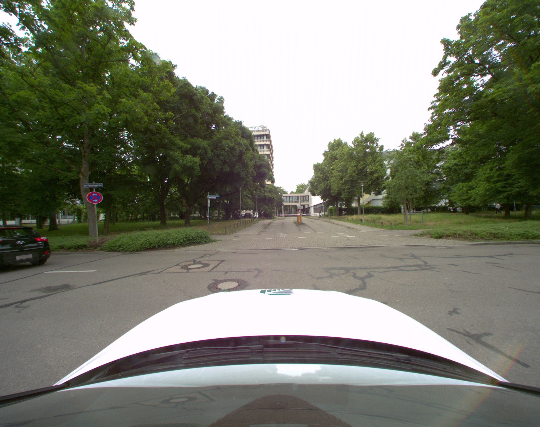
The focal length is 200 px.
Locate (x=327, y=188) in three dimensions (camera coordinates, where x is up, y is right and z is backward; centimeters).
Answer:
(384, 884, -3336)

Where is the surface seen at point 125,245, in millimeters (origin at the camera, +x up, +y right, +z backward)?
(-1563, -7122, -9686)

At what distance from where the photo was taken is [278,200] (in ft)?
165

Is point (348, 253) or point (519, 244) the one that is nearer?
point (348, 253)

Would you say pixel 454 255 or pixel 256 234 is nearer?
pixel 454 255

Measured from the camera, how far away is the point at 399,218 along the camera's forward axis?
776 inches

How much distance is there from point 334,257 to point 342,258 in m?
0.28

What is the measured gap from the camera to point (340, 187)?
95.0 feet

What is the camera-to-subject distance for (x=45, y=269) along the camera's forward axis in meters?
6.46

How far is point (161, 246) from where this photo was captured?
400 inches

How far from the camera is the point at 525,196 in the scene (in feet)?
53.1

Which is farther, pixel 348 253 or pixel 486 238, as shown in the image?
pixel 486 238

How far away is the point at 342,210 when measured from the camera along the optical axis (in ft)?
134

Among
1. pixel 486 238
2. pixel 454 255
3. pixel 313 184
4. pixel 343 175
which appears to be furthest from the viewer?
pixel 313 184

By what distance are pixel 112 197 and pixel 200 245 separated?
1226cm

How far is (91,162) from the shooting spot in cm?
1119

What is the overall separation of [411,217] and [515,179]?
305 inches

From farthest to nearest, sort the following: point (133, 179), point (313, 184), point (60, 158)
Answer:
point (313, 184) > point (133, 179) > point (60, 158)

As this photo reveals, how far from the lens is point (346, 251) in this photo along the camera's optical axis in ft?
26.4

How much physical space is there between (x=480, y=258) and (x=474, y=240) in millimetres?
4859

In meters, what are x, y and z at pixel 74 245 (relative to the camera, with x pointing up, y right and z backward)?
(-1.62, -9.76, -9.91)

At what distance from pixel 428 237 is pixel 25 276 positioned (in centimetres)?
1629

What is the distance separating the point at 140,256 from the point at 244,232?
28.1 ft
